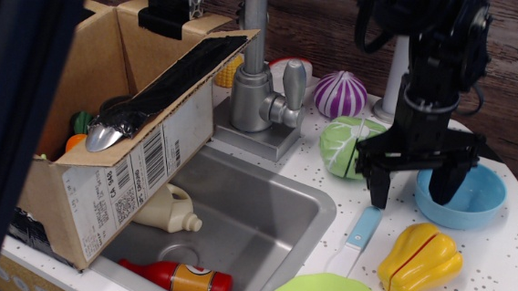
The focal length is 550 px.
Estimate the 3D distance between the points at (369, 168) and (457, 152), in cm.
7.1
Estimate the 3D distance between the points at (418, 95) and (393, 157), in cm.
6.6
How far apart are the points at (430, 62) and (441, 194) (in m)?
0.133
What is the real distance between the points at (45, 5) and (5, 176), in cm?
4.8
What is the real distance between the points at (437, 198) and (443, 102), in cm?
11.4
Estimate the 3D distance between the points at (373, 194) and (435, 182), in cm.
6.5
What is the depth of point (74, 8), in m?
0.148
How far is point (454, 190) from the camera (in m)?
0.472
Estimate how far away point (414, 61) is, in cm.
40.9
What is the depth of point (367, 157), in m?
0.469
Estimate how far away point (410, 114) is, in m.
0.426
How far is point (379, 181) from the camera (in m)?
0.459
